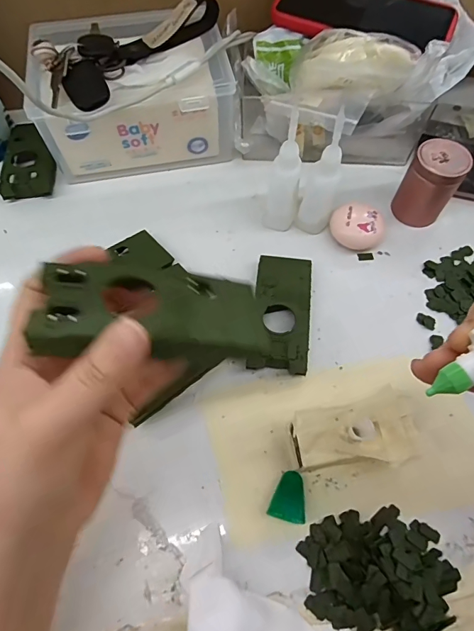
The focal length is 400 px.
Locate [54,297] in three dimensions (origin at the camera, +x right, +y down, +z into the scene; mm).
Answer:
(-80, -8, 173)

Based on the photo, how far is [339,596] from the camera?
0.787 ft

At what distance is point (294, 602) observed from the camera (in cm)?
24.5

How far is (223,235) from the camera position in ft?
1.24

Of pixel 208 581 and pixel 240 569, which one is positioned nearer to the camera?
pixel 208 581

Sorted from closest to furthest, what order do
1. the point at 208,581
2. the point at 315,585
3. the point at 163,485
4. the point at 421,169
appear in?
the point at 208,581, the point at 315,585, the point at 163,485, the point at 421,169

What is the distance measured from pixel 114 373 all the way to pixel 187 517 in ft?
0.52

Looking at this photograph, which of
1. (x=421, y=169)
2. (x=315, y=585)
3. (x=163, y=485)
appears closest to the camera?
(x=315, y=585)

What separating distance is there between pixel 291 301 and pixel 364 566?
0.19 meters

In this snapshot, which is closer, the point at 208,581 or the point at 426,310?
the point at 208,581

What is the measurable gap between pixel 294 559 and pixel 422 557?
81 millimetres

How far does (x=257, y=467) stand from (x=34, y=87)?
0.38 meters

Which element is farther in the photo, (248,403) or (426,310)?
(426,310)

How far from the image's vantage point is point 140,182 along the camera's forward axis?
1.385 feet

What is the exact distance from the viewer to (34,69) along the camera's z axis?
352 mm

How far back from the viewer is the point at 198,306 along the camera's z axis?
188mm

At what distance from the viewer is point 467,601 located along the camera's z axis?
0.805 ft

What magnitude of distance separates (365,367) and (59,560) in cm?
23.6

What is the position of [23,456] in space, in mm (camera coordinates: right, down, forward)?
(-84, 55, 156)

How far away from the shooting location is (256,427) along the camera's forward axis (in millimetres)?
294

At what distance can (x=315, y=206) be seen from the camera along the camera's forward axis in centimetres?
34.7

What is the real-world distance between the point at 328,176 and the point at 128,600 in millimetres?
334

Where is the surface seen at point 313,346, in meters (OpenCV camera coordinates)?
(0.062, 0.025, 0.323)
